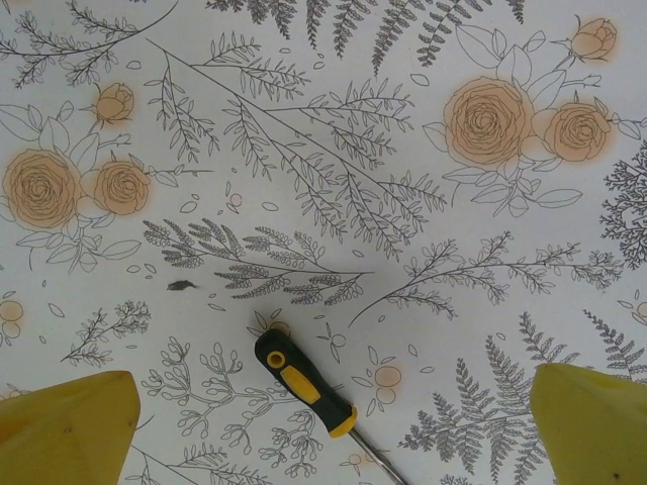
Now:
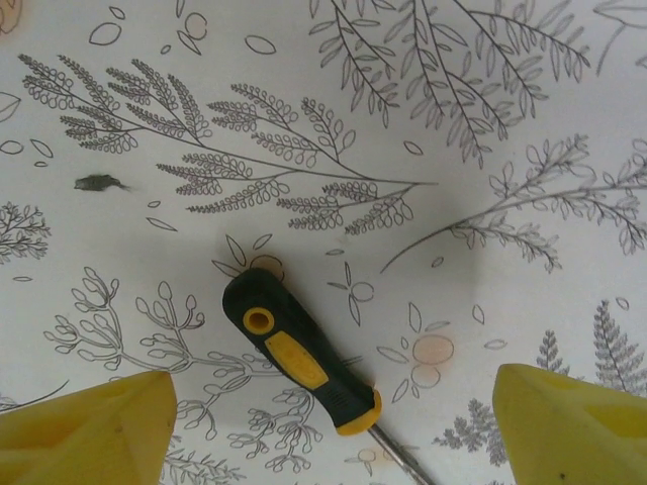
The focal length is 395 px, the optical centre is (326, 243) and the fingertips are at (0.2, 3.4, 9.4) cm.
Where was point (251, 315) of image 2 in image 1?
[271, 356]
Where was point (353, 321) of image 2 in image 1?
[335, 360]
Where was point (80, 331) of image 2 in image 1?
[164, 379]
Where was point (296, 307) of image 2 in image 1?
[299, 352]
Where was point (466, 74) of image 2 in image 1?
[381, 212]
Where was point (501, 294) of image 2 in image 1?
[424, 336]
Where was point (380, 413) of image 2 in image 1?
[357, 421]
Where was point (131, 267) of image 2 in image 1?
[198, 334]
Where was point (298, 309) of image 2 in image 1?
[300, 354]
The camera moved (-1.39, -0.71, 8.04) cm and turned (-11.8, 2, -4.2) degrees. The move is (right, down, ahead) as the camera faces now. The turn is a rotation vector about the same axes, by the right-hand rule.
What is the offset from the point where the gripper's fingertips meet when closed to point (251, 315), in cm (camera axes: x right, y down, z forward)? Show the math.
Match in image 1: (271, 356)
Lens distortion: small
Corrected for the turn = (271, 356) rotated by (11.8, -2, 4.2) degrees = (254, 268)
Parallax in y = 268 - 315 = -47 px
Pixels from centre = 268 - 243 = 25 px
Depth = (focal length * move down - pixels from centre * move ahead) / parallax = (395 * (-0.71) - 25 * 8.04) / (-47) = (-280.45 - 201) / (-47) = -481.45 / (-47) = 10.2 cm
Right of the camera = (x - centre x) * depth / focal length = (251 - 326) * 10.2 / 395 = -1.9 cm
Down from the camera = (y - centre y) * depth / focal length = (315 - 243) * 10.2 / 395 = 1.9 cm
From the fingertips = (right, down, depth) - fingertips = (-1.9, 1.9, 10.2) - (0.2, 3.4, 9.4) = (-2.1, -1.5, 0.8) cm
Between the fingers? maybe
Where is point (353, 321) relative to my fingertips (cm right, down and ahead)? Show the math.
Match in image 1: (335, 360)
Lens distortion: small
Corrected for the turn = (335, 360) rotated by (11.8, -2, 4.2) degrees = (316, 275)
Parallax in y = 275 - 321 = -46 px
Pixels from centre = 275 - 243 = 32 px
Depth = (focal length * move down - pixels from centre * move ahead) / parallax = (395 * (-0.71) - 32 * 8.04) / (-46) = (-280.45 - 257.28) / (-46) = -537.73 / (-46) = 11.7 cm
Right of the camera = (x - centre x) * depth / focal length = (353 - 326) * 11.7 / 395 = 0.8 cm
Down from the camera = (y - centre y) * depth / focal length = (321 - 243) * 11.7 / 395 = 2.3 cm
From the fingertips = (right, down, depth) - fingertips = (0.8, 2.3, 11.7) - (0.2, 3.4, 9.4) = (0.6, -1.1, 2.3) cm
Between the fingers? no
